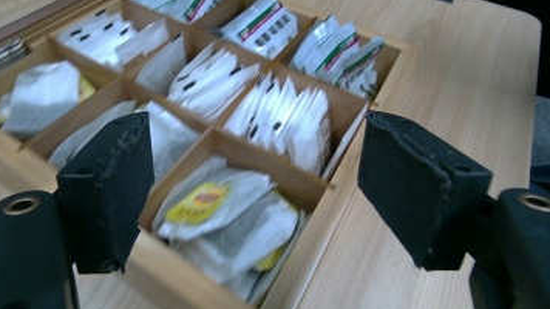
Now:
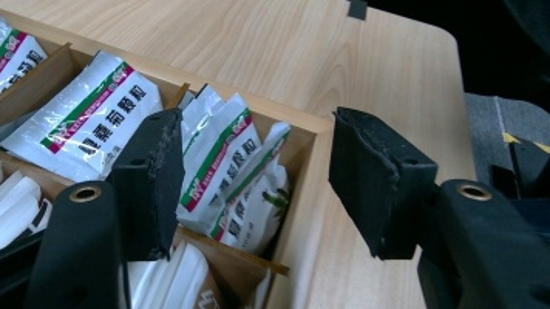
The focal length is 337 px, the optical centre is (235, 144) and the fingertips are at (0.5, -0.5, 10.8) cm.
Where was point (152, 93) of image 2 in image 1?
[293, 21]
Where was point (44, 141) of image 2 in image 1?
[238, 34]
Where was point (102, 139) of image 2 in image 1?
[266, 40]
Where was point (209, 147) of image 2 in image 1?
[331, 49]
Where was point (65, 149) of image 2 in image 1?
[248, 41]
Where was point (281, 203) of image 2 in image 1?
[371, 94]
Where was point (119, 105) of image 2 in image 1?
[275, 24]
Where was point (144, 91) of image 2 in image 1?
[289, 19]
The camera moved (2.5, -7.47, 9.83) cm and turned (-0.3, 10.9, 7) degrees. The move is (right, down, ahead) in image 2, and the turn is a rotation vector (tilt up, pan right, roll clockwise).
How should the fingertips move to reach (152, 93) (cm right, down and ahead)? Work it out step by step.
In image 1: (293, 21)
Lens distortion: small
With the camera's turn undone = (293, 21) rotated by (0.3, -10.9, -7) degrees = (213, 18)
Shift in y = 18 - 93 = -75 px
Pixels from centre = 18 - 144 = -126 px
Depth = (focal length × move down - pixels from centre × move ahead) / shift = (337 × (-7.47) - (-126) × 9.83) / (-75) = (-2517.39 - (-1238.58)) / (-75) = -1278.81 / (-75) = 17.1 cm
Right of the camera = (x - centre x) × depth / focal length = (152 - 235) × 17.1 / 337 = -4.2 cm
Down from the camera = (y - centre y) × depth / focal length = (93 - 144) × 17.1 / 337 = -2.6 cm
Offset = (right, down, depth) - fingertips = (-4.2, -2.6, 17.1) - (0.5, -0.5, 10.8) = (-4.7, -2.1, 6.3) cm
Is that point where the fingertips would close? no
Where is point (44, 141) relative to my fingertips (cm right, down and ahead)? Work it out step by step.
In image 1: (238, 34)
Lens distortion: small
With the camera's turn undone = (238, 34) rotated by (0.3, -10.9, -7) degrees = (159, 34)
Shift in x = 159 - 44 = 115 px
Pixels from centre = 159 - 235 = -76 px
Depth = (focal length × move right - pixels from centre × move ahead) / shift = (337 × 2.5 - (-76) × 9.83) / 115 = (842.5 - (-747.08)) / 115 = 1589.58 / 115 = 13.8 cm
Right of the camera = (x - centre x) × depth / focal length = (44 - 235) × 13.8 / 337 = -7.8 cm
Down from the camera = (y - centre y) × depth / focal length = (141 - 144) × 13.8 / 337 = -0.1 cm
Offset = (right, down, depth) - fingertips = (-7.8, -0.1, 13.8) - (0.5, -0.5, 10.8) = (-8.3, 0.4, 3.0) cm
Is that point where the fingertips would close? no
